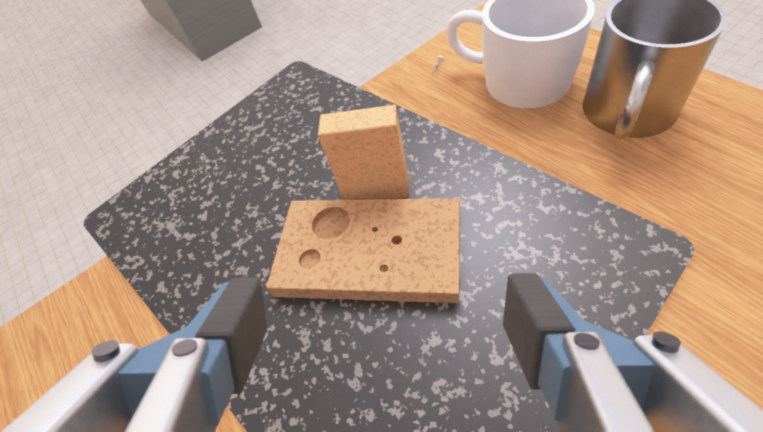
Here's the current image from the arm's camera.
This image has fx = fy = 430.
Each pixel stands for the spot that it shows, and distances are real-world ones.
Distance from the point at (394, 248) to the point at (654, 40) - 0.270 metres
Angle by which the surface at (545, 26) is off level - 86 deg
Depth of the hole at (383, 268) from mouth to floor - 0.004 metres
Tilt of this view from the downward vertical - 37 deg
